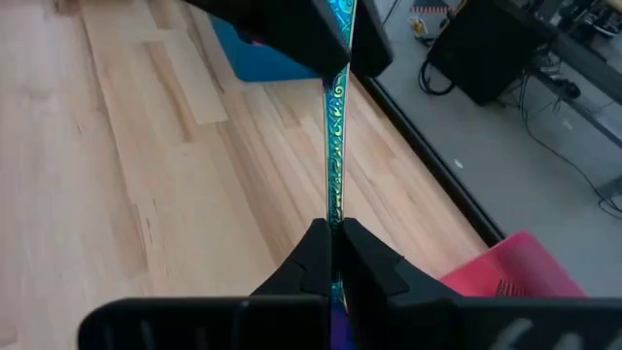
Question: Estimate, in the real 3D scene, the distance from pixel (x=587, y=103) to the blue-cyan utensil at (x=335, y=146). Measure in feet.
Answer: 9.9 feet.

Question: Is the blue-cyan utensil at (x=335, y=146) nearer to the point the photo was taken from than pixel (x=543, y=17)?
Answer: Yes.

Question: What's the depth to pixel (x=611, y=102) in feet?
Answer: 7.2 feet.

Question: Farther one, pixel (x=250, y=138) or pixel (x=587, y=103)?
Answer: Pixel (x=587, y=103).

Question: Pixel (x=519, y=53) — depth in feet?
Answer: 6.6 feet.

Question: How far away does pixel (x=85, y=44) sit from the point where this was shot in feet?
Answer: 1.4 feet.

